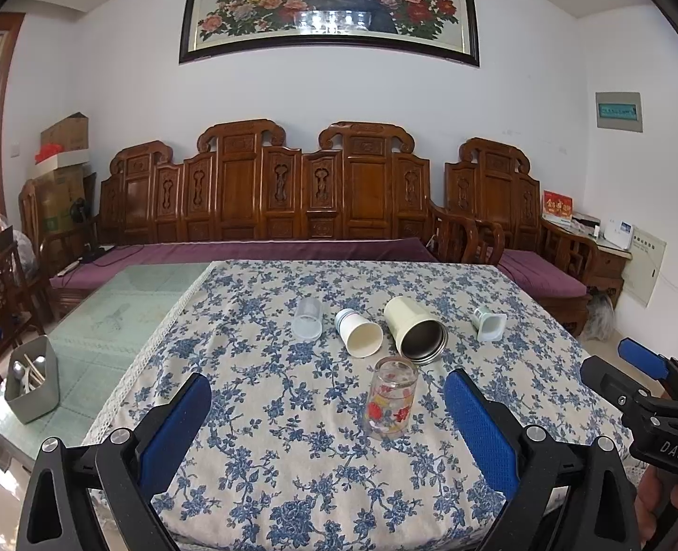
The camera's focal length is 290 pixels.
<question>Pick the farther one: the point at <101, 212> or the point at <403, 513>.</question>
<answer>The point at <101, 212> is farther.</answer>
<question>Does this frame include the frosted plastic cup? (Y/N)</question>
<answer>Y</answer>
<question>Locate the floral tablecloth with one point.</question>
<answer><292, 467></answer>
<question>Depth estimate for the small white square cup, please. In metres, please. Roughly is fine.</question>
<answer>I'd say 0.54m.</answer>
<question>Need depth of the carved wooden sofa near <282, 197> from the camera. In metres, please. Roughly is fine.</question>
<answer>That's 1.51m.</answer>
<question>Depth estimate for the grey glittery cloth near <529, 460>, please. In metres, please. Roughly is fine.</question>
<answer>I don't see the grey glittery cloth anywhere in the frame.</answer>
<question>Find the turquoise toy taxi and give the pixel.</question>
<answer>I don't see a turquoise toy taxi.</answer>
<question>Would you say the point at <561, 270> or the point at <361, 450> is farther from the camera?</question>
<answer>The point at <561, 270> is further.</answer>
